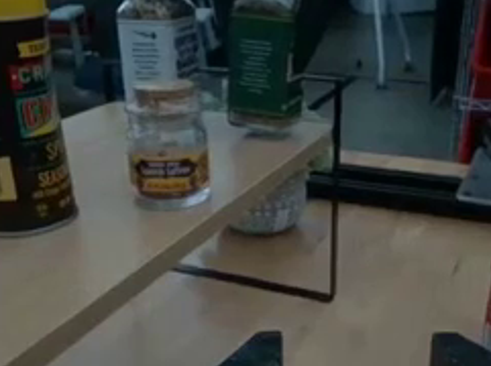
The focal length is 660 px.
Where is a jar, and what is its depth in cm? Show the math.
Pixel: (166, 125)
Endpoints: (166, 82), (170, 208)
Apparent size = √((170 − 166)² + (208 − 82)²) = 126 px
Physical size ≈ 6.2 cm
Distance = focal length × physical size / apparent size = 660 × 6.2 / 126 = 32.5 cm
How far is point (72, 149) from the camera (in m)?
0.425
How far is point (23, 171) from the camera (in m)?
0.295
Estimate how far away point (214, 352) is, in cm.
47.9
